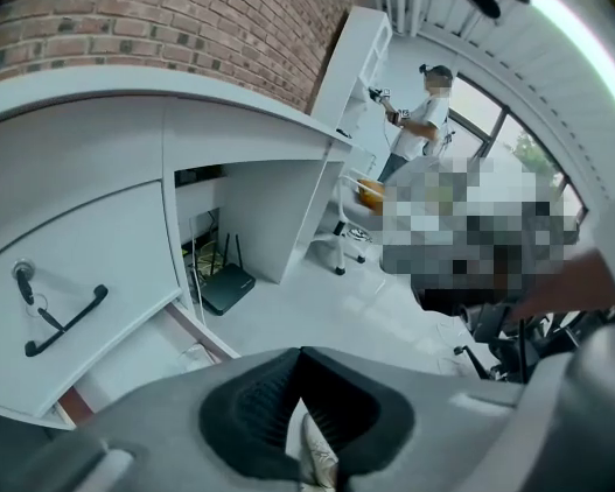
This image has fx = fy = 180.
From the camera's viewpoint, the farther of the surface at [168, 238] and the surface at [190, 345] is the surface at [190, 345].
Between the surface at [365, 196] and the surface at [251, 318], the greater distance from the camera belongs to the surface at [365, 196].
The actual distance between the surface at [322, 327] and the surface at [251, 318] is close to 345 mm.
